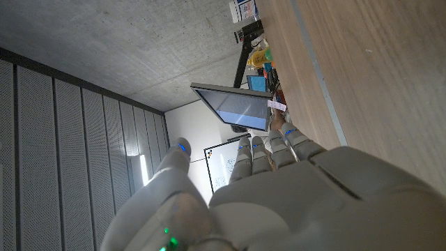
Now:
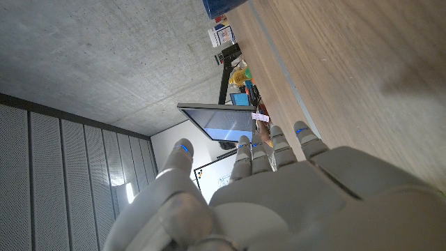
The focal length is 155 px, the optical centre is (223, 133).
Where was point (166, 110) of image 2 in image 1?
[180, 87]
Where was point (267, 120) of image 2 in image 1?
[283, 109]
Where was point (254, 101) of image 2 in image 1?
[272, 86]
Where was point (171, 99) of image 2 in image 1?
[186, 76]
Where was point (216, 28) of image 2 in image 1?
[238, 0]
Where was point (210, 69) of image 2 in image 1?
[228, 47]
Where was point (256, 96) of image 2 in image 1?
[274, 81]
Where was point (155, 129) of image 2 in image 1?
[168, 105]
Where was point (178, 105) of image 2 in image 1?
[192, 85]
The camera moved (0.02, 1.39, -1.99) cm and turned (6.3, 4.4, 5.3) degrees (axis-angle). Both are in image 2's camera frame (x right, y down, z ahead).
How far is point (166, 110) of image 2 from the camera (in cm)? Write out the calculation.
Match in image 1: (180, 87)
Lens distortion: small
Corrected for the turn = (180, 87) rotated by (-6.3, -4.4, -5.3) degrees = (165, 109)
Disparity in x = 165 - 166 = -1 px, too small to triangulate
Estimated depth ≈ 212.1 cm
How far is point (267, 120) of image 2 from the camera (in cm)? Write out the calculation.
Match in image 1: (283, 109)
Lens distortion: small
Corrected for the turn = (283, 109) rotated by (-6.3, -4.4, -5.3) degrees = (267, 122)
Disparity in y = 122 - 120 = 2 px, too small to triangulate
Estimated depth ≈ 68.6 cm
